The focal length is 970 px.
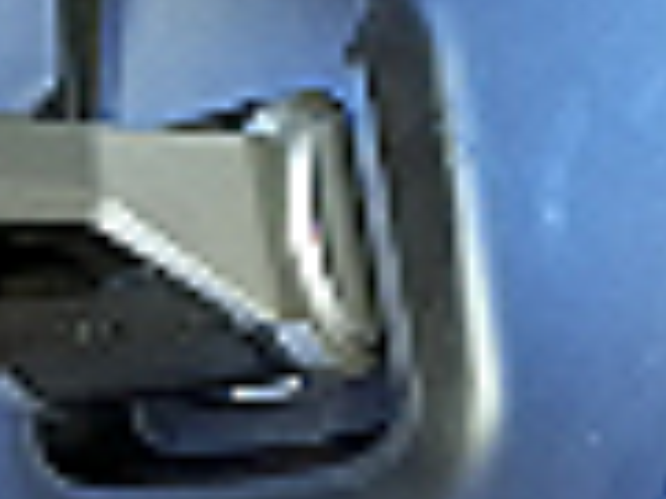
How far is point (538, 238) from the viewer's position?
0.426 metres

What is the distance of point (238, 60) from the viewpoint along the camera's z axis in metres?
0.541

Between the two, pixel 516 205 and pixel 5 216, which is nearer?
pixel 5 216

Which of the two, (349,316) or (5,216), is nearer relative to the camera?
(5,216)

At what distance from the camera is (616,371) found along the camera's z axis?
0.407 meters

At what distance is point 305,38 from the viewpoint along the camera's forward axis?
0.525m

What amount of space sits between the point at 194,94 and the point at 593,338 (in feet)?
0.873

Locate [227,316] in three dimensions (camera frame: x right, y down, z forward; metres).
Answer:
(-0.038, 0.024, 0.362)

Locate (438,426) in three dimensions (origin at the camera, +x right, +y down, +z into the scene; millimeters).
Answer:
(47, 78, 429)

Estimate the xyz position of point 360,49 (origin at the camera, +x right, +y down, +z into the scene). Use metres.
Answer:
(0.014, -0.092, 0.445)

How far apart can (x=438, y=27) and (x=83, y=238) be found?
213mm

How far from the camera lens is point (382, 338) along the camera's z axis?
17.10 inches

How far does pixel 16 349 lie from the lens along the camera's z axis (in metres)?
0.292

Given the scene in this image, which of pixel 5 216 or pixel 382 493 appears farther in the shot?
pixel 382 493

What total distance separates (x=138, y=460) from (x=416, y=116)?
0.233m

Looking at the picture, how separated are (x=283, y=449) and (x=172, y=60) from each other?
22.9 centimetres

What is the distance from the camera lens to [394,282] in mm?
428

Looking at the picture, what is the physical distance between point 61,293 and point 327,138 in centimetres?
14.0

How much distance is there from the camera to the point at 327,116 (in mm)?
418

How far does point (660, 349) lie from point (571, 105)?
4.50 inches

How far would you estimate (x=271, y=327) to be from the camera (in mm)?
376
